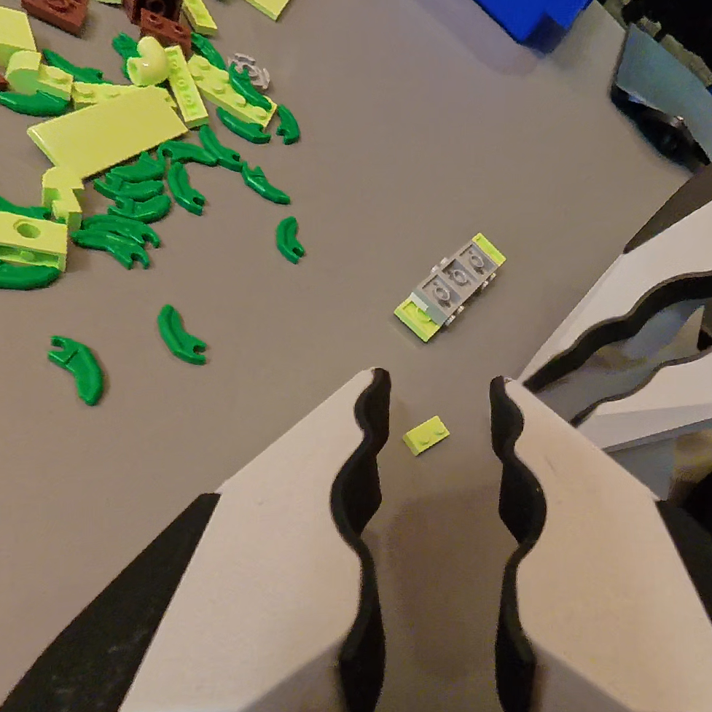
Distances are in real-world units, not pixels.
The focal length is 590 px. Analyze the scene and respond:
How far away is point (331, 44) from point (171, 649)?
0.29 m

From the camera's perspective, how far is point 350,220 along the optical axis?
0.24m

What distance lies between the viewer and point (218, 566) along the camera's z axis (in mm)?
82

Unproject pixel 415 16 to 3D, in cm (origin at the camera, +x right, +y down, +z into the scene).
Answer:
(3.9, -18.9, 36.3)

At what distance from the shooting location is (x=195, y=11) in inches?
10.20

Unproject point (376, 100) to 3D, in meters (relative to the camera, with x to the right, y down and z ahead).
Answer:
(0.013, -0.117, 0.297)

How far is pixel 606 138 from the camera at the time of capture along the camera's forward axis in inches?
16.17

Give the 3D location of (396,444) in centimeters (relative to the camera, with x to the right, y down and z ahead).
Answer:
(1.4, 3.0, 18.9)

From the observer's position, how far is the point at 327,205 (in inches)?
9.42

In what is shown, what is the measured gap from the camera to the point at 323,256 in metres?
0.22

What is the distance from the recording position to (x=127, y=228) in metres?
0.19

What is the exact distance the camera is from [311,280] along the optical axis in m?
0.21

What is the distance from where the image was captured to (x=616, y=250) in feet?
1.09
